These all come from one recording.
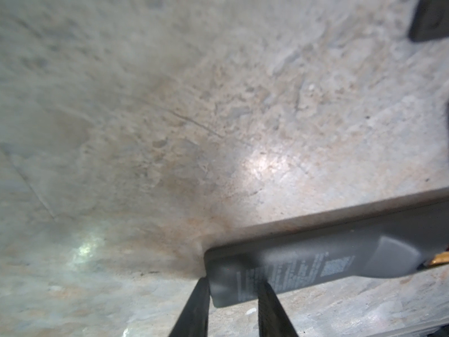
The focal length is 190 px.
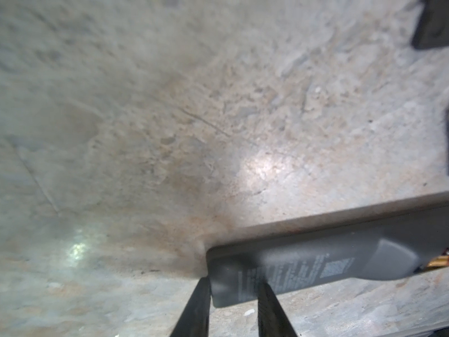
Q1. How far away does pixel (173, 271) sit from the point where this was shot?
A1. 9.0 cm

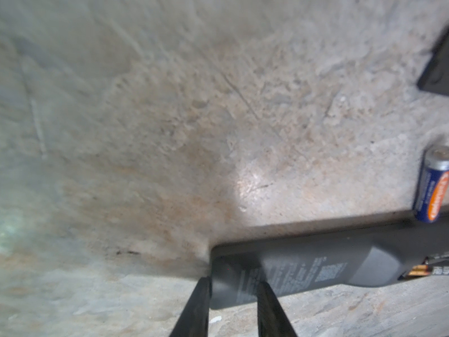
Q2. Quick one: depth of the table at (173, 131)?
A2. 5.8 cm

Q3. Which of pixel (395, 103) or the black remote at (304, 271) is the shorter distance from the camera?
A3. pixel (395, 103)

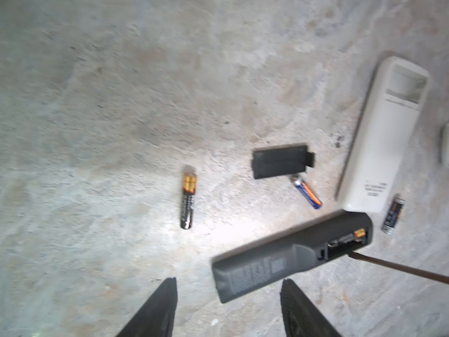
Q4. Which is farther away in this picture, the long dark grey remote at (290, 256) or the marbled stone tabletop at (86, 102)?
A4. the long dark grey remote

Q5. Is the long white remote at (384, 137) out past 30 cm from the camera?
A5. no

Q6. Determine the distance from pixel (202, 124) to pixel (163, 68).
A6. 4.3 cm

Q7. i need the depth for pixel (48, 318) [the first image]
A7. 9.3 cm

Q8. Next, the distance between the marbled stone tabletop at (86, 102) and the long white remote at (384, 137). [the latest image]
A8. 24.3 cm

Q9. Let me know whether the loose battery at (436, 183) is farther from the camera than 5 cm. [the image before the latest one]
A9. yes

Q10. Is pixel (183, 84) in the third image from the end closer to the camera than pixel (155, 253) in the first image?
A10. yes

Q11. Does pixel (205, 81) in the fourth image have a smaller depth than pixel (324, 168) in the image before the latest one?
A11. no

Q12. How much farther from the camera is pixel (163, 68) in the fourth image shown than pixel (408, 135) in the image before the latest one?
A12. 5.9 cm

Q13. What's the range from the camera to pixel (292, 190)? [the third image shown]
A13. 7.9 cm

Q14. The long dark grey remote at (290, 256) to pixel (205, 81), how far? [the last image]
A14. 17.1 cm

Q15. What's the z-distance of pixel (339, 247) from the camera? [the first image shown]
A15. 8.3 cm

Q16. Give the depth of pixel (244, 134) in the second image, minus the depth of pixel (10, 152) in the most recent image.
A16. -6.4 cm

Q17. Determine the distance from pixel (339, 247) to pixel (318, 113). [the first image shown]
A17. 5.9 cm

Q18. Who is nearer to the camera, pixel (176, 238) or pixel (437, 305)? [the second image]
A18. pixel (176, 238)

